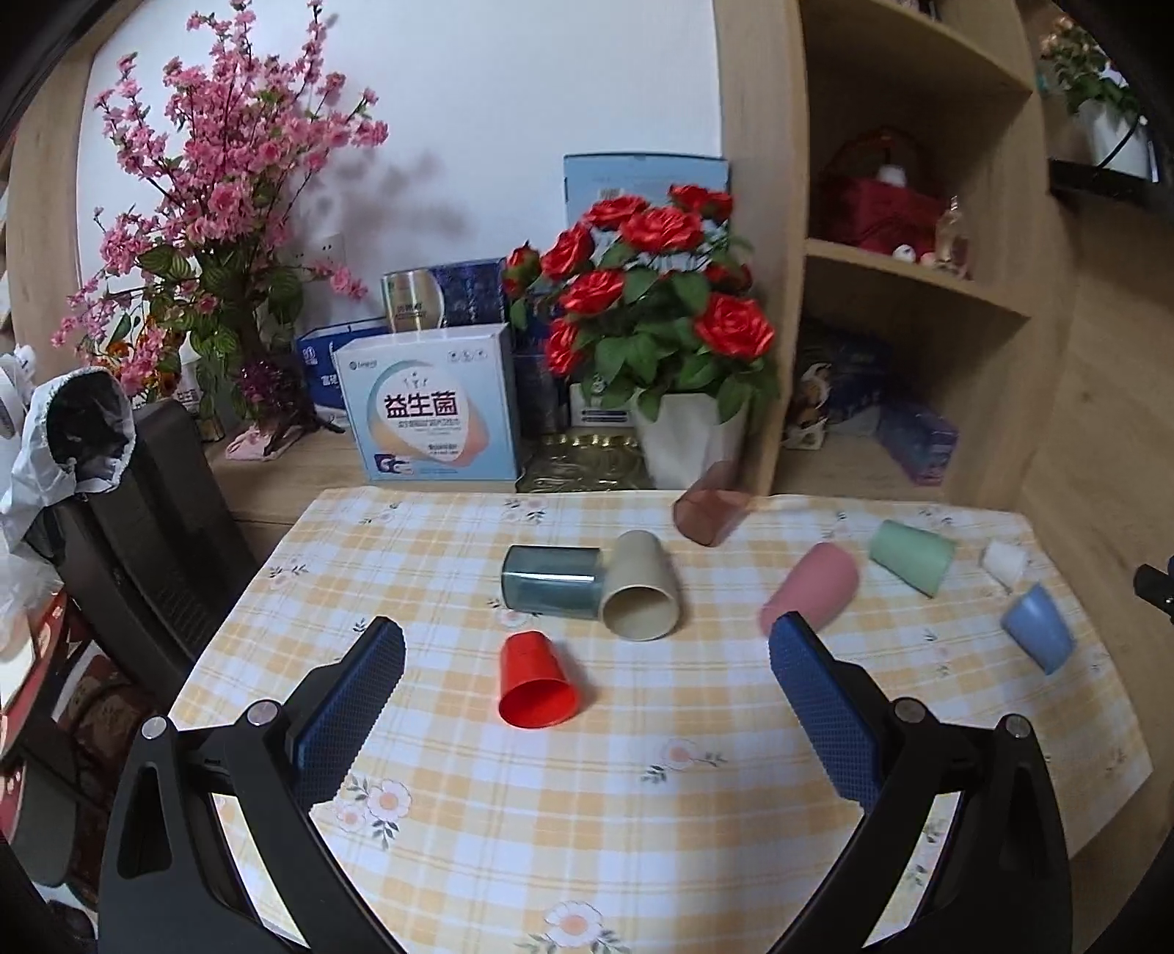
After the wrist spins the camera half a turn around its viewing axis, where would the white vase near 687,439 be relative to the green cup near 915,555: right or left?
A: left
B: right
Answer:
B
Would the white vase need a longer hook than the red cup near 540,697 to pull it in to the camera?
A: yes
B: no
Answer:
A
Pushing the green cup near 915,555 away from the beige cup near 633,574: left or right, camera view?
A: left
B: right
Answer:
B
